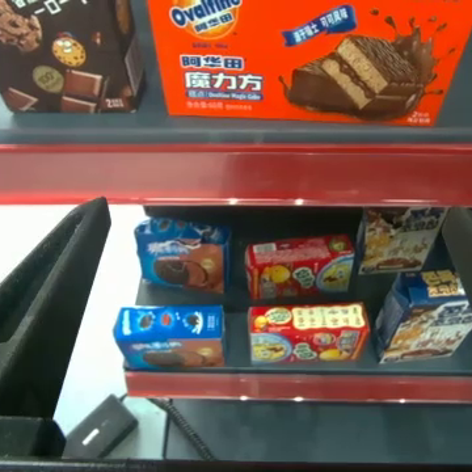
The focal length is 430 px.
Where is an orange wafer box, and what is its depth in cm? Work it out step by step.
Position in the image: (315, 59)
Edges: (159, 62), (458, 62)
Apparent span = 458 − 159 = 299 px
True span ≈ 18.0 cm
Distance from the camera = focal length × true span ÷ apparent span = 430 × 18.0 ÷ 299 = 25.9 cm
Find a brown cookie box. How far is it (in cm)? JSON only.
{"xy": [47, 53], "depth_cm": 26.9}
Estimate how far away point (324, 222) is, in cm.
69.8
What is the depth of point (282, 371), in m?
0.614
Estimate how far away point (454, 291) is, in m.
0.507
